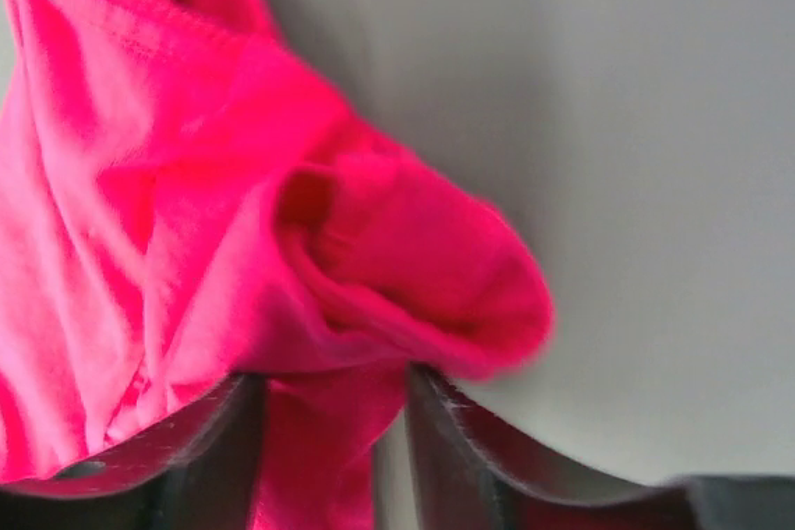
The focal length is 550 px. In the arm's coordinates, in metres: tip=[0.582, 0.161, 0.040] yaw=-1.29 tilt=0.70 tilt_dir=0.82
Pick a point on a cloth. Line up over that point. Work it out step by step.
Cloth: at (191, 218)
Where the gripper would land: (334, 356)
Offset right in the image ≈ -0.030 m
Offset up in the image ≈ 0.038 m
Image right, in the arm's axes = (cos(yaw), sin(yaw)) = (cos(-1.29), sin(-1.29)) = (0.277, -0.961)
Image up, in the arm's axes = (-sin(yaw), cos(yaw)) = (0.961, 0.277)
Move = offset right · image right + offset up · image up = -0.030 · (0.277, -0.961) + 0.038 · (0.961, 0.277) = (0.028, 0.039) m
New position = tip + move = (0.582, 0.161) + (0.028, 0.039) = (0.610, 0.200) m
Distance to move = √(0.028² + 0.039²) = 0.048 m
Lined up to begin with (within 0.02 m)? 0.048 ≥ 0.02, so no
